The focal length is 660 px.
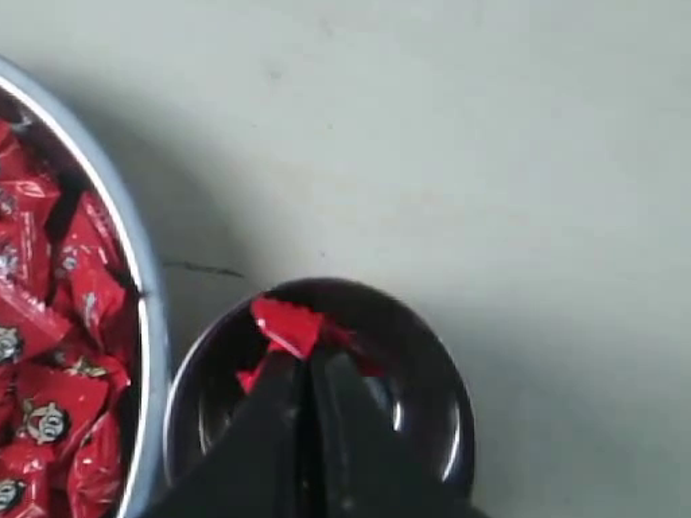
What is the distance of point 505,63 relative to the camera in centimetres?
23.9

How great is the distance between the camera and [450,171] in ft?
0.764

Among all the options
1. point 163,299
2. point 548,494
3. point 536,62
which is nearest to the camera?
point 163,299

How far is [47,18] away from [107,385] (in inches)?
5.49

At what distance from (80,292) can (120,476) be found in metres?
0.054

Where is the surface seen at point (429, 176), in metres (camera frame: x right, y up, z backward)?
(0.029, 0.029, -0.232)

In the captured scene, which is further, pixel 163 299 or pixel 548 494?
pixel 548 494

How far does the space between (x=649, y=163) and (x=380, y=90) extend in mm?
96

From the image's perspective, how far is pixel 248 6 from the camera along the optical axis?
241 millimetres

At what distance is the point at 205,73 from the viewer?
0.237 m

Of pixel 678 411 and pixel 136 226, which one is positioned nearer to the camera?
pixel 136 226

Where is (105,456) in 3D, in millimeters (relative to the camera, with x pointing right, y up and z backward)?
(-67, -55, -188)

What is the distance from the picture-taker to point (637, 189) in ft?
0.764

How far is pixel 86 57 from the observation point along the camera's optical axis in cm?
23.7

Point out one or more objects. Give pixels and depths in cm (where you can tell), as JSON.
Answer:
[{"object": "small steel cup", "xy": [454, 394], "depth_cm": 14.8}, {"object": "red candy", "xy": [286, 327]}]

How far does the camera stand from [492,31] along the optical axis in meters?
0.241

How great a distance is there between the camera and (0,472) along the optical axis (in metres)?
0.201
